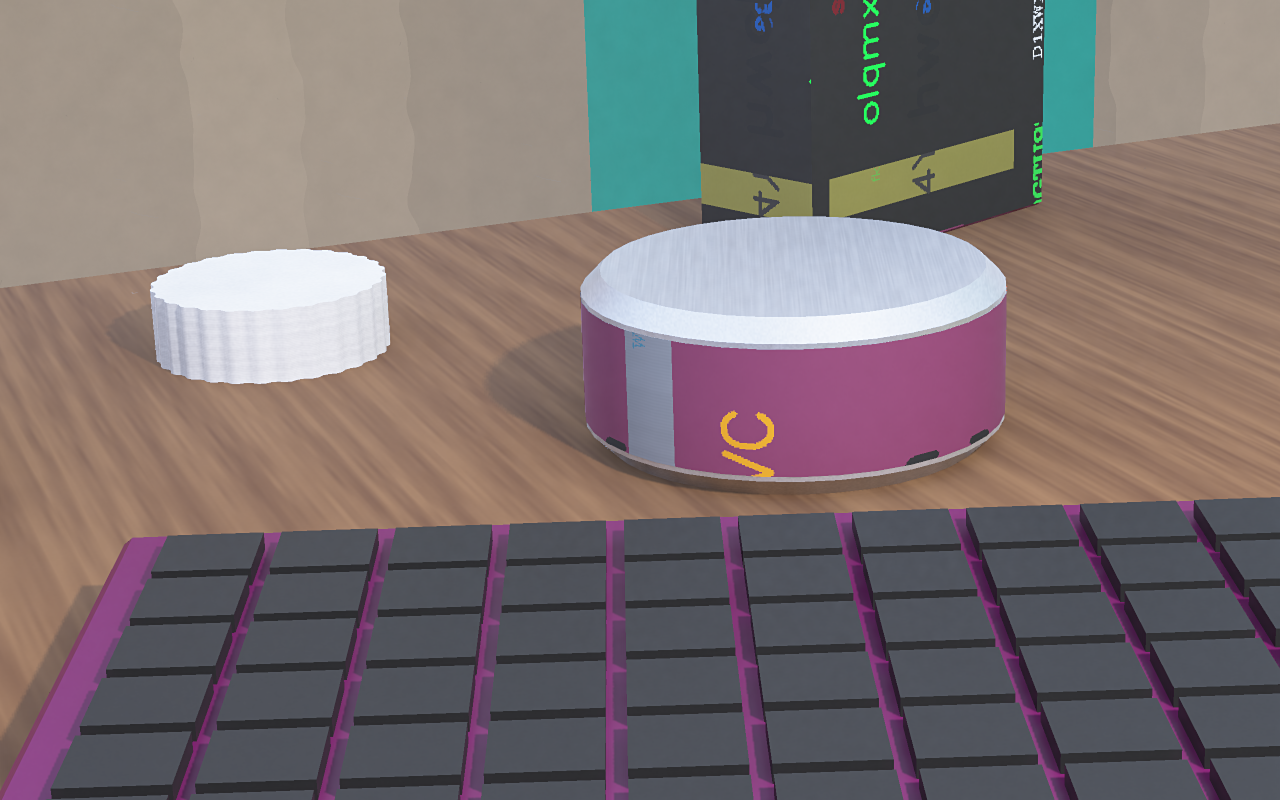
Looking at this photo, what's the depth of the can seen at (x=794, y=353) in m?
Estimated at 0.461m.
I'd like the distance from the camera to the cap seen at (x=270, y=316). Measure in m.
That's 0.548m.
Could you estimate how far the spot at (x=1198, y=188) is from the camera in m?
Close to 0.696m.
What's the z-distance of the spot at (x=400, y=47) from the camera in m?
Estimated at 3.810m.
How much larger is the depth of the spot at (x=353, y=24) than that of the spot at (x=1266, y=546) in m?
The spot at (x=353, y=24) is farther by 3.386m.
